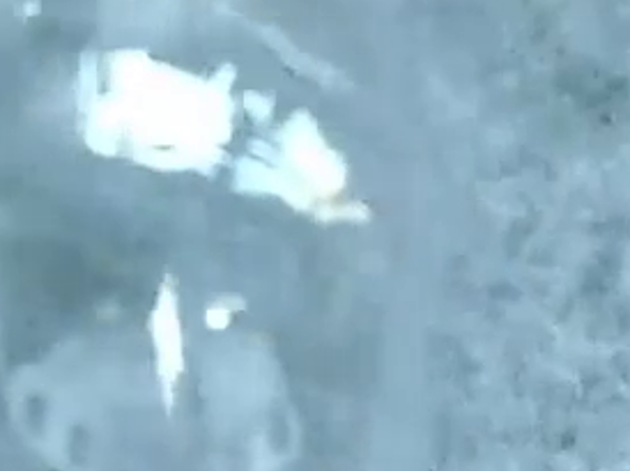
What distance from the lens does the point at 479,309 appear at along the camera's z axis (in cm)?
17.0

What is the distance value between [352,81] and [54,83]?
0.043m

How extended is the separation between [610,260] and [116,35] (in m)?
0.086

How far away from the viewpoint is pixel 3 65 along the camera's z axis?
0.141 metres

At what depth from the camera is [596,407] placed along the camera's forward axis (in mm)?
175

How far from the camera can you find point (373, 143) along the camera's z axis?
0.155m

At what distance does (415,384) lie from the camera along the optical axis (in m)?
0.166

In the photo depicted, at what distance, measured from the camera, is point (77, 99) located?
0.143 meters

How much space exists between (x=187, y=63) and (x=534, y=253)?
6.5 centimetres

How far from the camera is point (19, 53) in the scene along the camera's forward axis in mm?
141

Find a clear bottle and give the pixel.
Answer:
(162, 219)

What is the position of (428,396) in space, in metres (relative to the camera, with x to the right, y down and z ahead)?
(0.019, 0.026, 0.170)

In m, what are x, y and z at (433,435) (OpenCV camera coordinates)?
(0.020, 0.033, 0.171)

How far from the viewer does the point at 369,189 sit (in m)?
0.154

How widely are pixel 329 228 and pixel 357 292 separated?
0.035 feet
